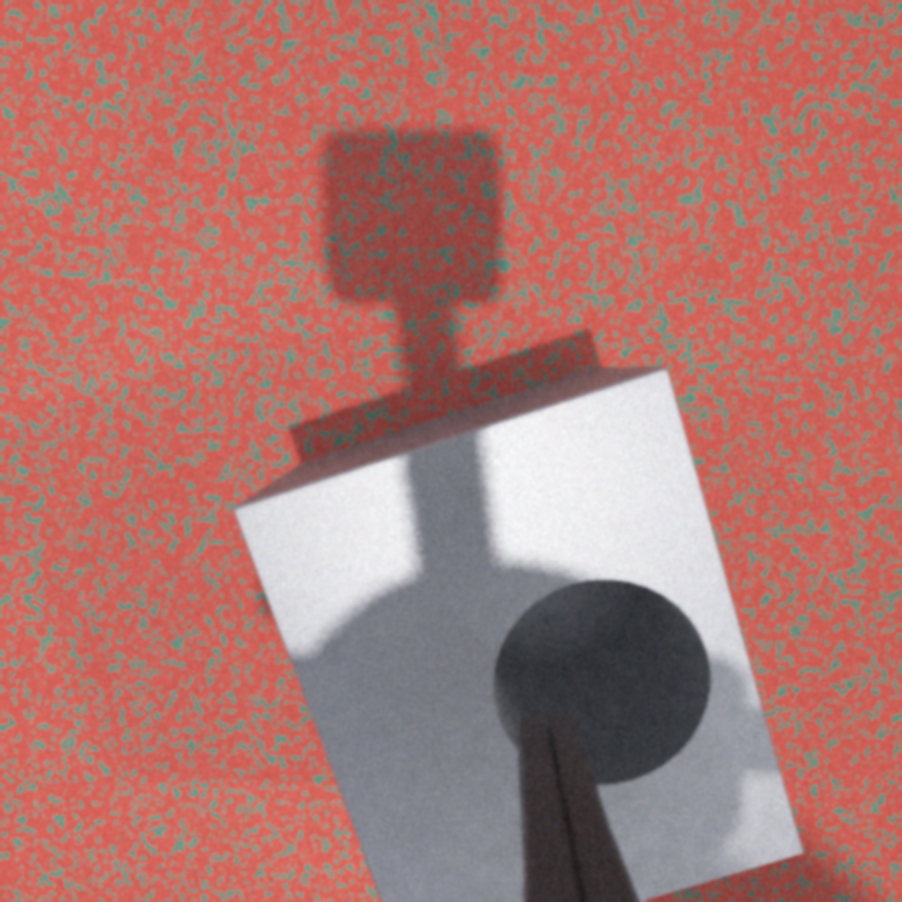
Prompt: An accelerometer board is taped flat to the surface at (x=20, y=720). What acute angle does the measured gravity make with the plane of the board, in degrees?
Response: 90

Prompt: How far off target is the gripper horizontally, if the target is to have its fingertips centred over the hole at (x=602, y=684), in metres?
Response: 0.015

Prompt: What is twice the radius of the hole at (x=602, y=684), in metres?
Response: 0.039

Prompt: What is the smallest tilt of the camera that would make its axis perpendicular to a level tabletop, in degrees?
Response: 7

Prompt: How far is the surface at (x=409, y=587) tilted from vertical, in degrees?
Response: 90

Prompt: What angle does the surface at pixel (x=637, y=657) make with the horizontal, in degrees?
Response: 90

